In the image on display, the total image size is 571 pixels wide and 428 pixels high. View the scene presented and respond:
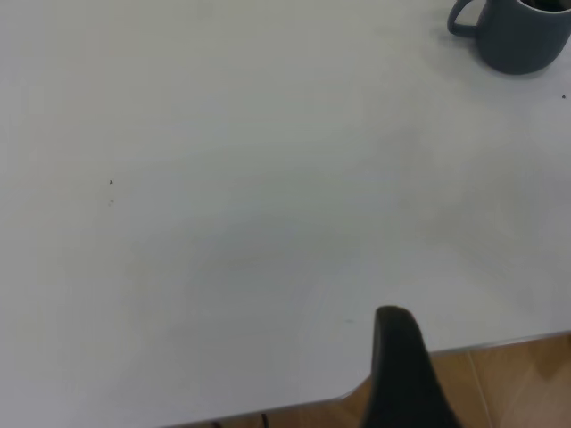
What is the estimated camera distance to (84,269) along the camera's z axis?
49.8cm

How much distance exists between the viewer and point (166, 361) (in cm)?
46.2

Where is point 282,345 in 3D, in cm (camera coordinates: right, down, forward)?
(-0.8, 10.7, 46.7)

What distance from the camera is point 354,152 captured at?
552mm

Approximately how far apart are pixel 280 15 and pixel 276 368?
15.79 inches

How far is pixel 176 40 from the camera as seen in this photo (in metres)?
0.62

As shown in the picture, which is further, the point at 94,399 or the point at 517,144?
the point at 517,144

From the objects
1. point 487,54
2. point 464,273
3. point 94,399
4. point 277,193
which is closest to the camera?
point 94,399

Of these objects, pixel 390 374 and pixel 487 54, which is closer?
pixel 390 374

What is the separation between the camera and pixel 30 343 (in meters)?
0.47

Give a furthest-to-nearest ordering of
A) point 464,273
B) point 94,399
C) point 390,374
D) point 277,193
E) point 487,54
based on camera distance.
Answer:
point 487,54 > point 277,193 > point 464,273 > point 94,399 > point 390,374

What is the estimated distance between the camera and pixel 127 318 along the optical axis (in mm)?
477

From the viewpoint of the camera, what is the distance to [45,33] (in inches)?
24.48

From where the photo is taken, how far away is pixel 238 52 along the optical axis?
610 mm

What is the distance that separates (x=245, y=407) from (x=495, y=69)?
0.43 m

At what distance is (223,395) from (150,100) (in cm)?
31.5

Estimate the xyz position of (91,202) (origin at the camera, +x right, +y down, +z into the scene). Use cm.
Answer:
(-19.2, -1.7, 52.8)

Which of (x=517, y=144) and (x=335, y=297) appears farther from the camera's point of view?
(x=517, y=144)

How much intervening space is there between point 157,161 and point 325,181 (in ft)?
0.55

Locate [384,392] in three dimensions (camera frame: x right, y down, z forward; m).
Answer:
(0.015, 0.028, 0.090)

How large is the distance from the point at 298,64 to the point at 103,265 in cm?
29.5

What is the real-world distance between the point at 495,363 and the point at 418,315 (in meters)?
1.13

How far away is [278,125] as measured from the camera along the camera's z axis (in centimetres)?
56.7
